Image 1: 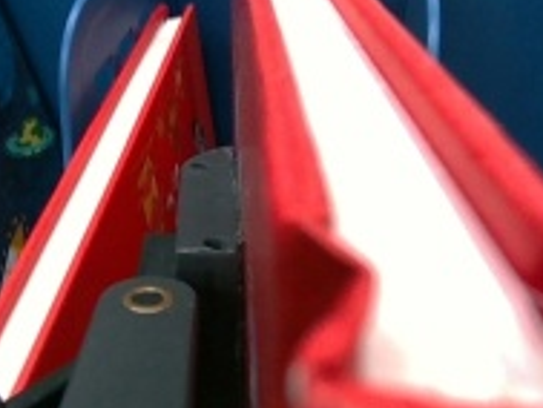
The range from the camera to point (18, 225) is 23 centimeters.
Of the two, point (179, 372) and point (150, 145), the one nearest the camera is point (179, 372).
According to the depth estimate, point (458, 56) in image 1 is 21 centimeters from the camera.
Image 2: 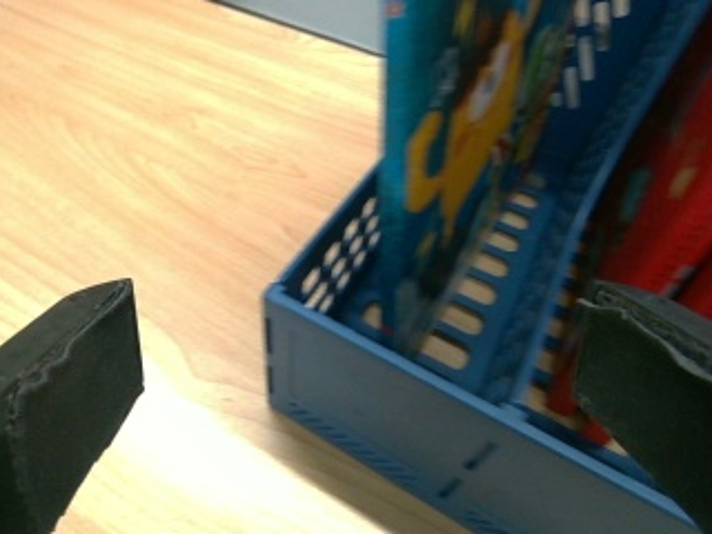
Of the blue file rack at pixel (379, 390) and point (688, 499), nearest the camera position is point (688, 499).
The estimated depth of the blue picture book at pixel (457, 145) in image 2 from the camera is 18 centimeters.
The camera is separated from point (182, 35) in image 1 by 19 centimeters.
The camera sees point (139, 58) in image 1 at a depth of 17 centimeters.
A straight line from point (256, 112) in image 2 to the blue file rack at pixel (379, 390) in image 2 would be 29 centimeters long.
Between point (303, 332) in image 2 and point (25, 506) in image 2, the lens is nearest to point (25, 506) in image 2.
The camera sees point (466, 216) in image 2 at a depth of 23 centimeters.
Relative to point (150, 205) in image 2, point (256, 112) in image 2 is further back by 8 centimeters.
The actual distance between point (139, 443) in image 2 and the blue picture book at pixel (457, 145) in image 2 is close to 18 centimeters.
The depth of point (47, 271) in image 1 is 11 centimeters.
